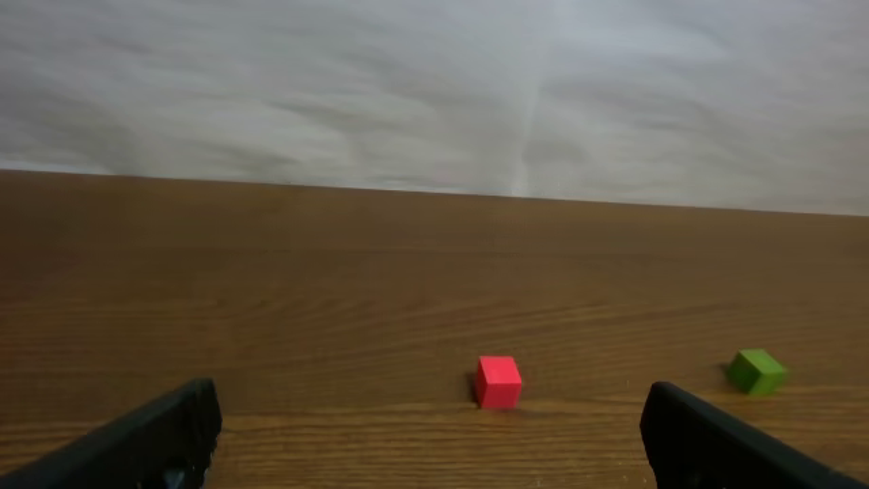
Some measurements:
In a sideways sweep starting at the far left edge of the camera view, does the gripper line up with the red cube at pixel <498, 381> after or before its current spot? -> after
With the camera looking straight north, which compass direction, east or west, leads from the green cube at pixel <755, 372> toward the red cube at pixel <498, 381>? -> west
